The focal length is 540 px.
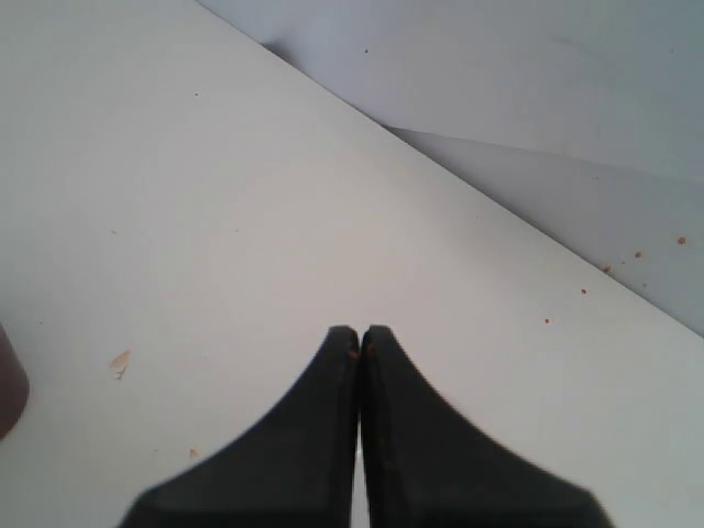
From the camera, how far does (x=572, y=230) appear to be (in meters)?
0.46

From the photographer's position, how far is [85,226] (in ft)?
1.33

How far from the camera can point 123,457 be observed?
29.3cm

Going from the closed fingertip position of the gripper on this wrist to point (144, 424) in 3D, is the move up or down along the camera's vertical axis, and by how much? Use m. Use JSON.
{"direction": "down", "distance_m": 0.069}

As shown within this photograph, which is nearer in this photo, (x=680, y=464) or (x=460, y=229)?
(x=680, y=464)

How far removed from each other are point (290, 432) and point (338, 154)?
1.502 ft

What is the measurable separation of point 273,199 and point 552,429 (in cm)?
27.1

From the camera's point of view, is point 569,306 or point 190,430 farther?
point 569,306

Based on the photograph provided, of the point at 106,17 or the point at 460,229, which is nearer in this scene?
the point at 460,229

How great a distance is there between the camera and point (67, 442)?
0.963 ft

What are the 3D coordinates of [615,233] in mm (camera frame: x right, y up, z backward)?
(211, 6, -436)

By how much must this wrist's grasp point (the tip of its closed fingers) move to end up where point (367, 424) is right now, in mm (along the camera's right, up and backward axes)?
(1, 1, 24)

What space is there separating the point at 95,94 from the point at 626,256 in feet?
1.63

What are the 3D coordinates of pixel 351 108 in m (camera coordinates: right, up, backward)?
(0.000, 0.142, -0.578)

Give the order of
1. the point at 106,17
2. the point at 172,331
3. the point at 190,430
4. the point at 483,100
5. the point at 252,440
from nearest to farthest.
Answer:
the point at 252,440 < the point at 190,430 < the point at 172,331 < the point at 483,100 < the point at 106,17

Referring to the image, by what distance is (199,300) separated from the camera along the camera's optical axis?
372 mm

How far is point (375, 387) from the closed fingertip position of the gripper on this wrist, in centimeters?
3.3

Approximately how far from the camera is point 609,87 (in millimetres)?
385

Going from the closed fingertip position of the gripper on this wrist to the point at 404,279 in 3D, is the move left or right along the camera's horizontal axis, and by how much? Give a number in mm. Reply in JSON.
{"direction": "right", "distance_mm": 39}

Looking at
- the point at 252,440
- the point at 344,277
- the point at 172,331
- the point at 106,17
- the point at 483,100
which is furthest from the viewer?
the point at 106,17

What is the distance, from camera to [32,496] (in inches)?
10.73

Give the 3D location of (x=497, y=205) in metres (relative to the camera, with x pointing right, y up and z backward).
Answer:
(0.135, 0.034, -0.502)

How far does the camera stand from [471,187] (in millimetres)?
514

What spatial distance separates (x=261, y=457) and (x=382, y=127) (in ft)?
1.73

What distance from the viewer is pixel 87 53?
571 millimetres

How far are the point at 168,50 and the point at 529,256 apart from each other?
441 millimetres

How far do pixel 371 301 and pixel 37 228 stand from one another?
0.25m
